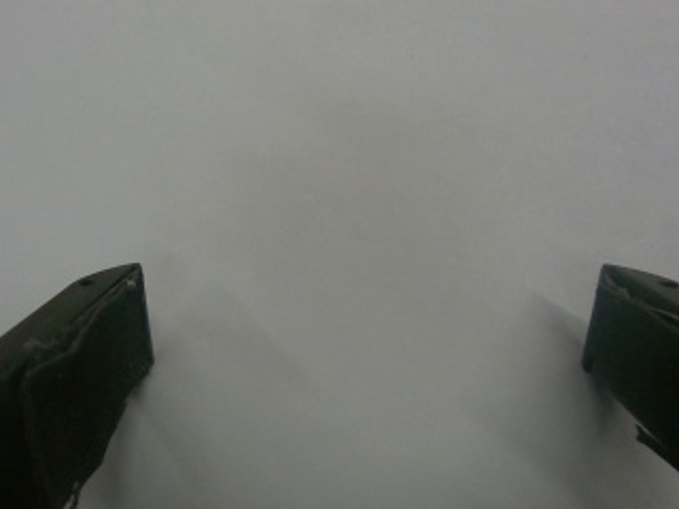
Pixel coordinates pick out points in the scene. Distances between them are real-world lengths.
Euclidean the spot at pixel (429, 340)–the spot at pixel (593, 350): 3 centimeters
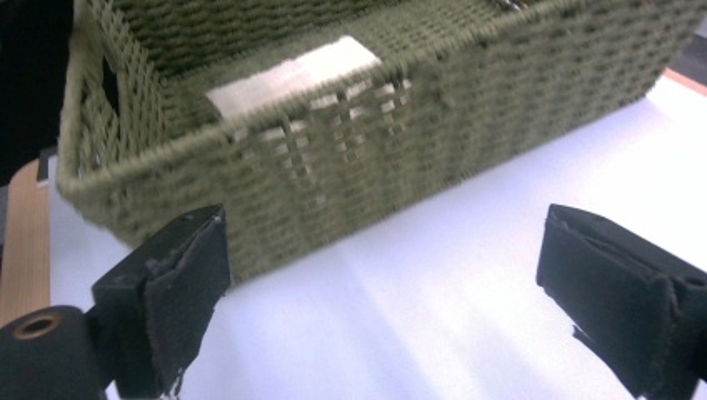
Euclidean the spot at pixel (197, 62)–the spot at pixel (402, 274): 30 centimeters
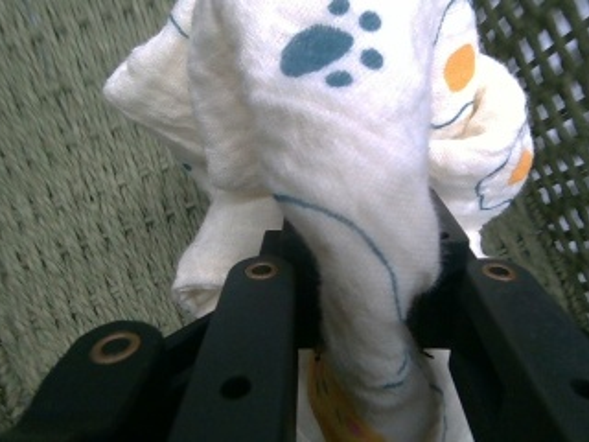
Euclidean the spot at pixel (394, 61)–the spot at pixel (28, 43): 19 centimeters
